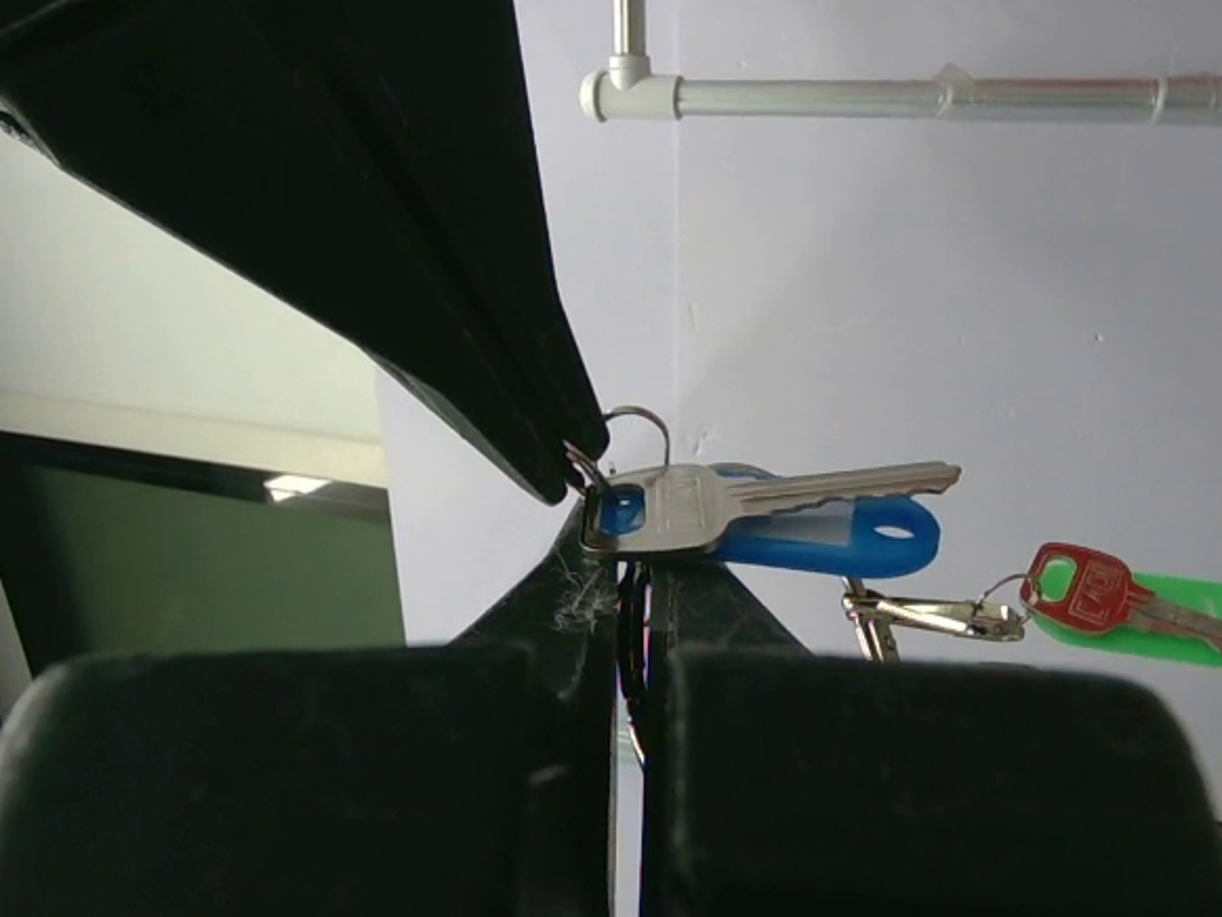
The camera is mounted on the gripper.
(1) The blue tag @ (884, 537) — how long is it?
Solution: Maybe 28 millimeters.
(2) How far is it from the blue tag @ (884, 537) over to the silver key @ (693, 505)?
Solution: Around 26 millimeters, point to point.
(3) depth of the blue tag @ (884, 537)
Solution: That's 110 millimeters.
